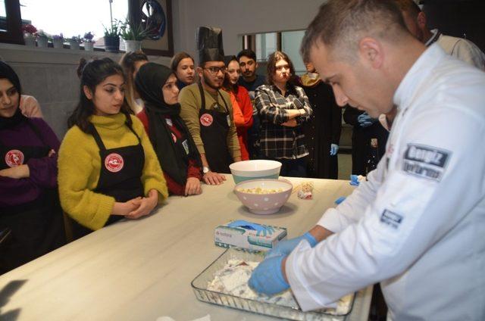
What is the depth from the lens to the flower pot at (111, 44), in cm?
384.0
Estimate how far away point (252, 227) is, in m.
1.193
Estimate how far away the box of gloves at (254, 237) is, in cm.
116.0
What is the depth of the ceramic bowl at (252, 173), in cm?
178.0
